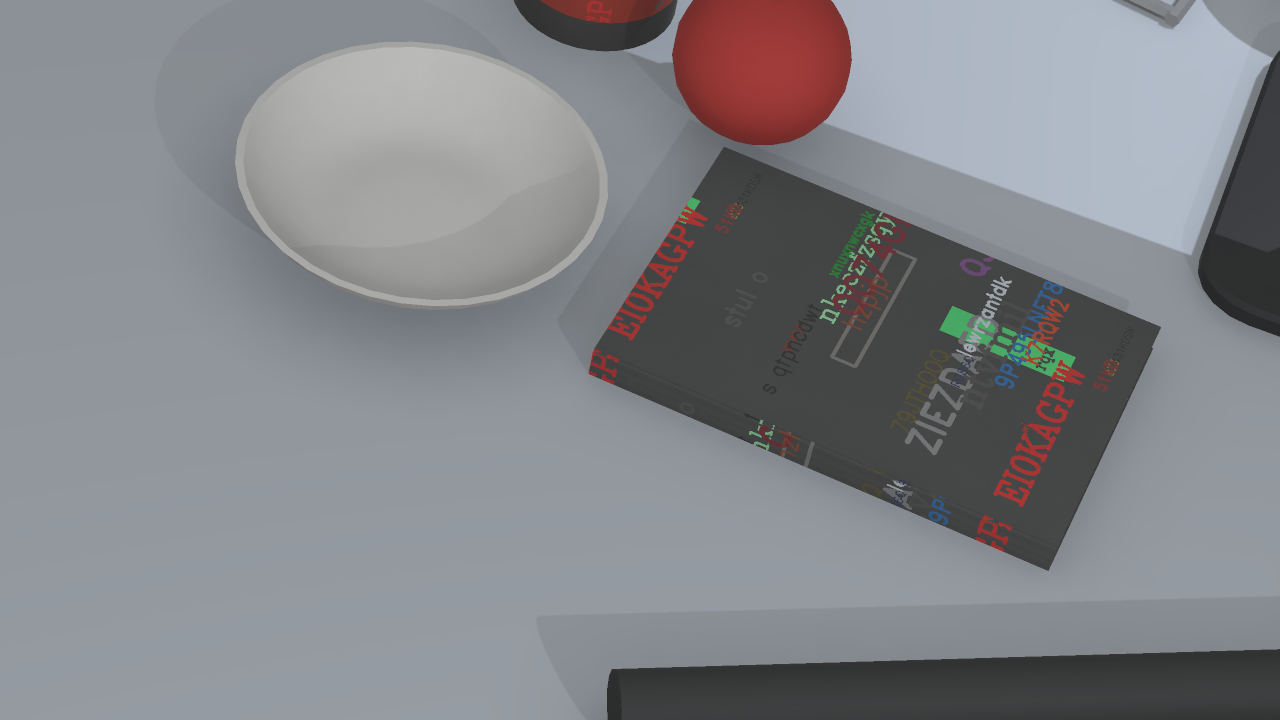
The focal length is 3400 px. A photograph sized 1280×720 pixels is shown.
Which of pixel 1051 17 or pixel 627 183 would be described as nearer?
pixel 627 183

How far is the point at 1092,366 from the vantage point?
1.243m

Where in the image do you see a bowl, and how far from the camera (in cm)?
(421, 175), 127.1 cm

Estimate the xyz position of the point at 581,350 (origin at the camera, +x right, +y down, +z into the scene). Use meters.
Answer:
(-0.021, -0.003, 1.228)

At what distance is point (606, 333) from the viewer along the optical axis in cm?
121.8

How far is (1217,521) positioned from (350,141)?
350mm

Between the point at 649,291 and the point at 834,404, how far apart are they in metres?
0.081

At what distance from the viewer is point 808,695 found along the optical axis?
110.7 cm

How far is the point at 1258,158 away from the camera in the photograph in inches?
52.62

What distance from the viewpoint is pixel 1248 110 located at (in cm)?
137.0

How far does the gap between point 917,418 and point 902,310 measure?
0.053 meters

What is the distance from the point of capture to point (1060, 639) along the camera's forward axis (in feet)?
3.838

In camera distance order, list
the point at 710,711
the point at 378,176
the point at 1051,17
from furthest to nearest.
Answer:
1. the point at 1051,17
2. the point at 378,176
3. the point at 710,711

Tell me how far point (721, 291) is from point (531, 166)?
0.300ft

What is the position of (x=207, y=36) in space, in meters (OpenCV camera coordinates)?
(-0.167, -0.125, 1.310)

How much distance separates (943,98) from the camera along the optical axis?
134.8 cm

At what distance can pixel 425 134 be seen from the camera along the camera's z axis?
4.212ft

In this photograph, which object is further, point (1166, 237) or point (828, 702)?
point (1166, 237)
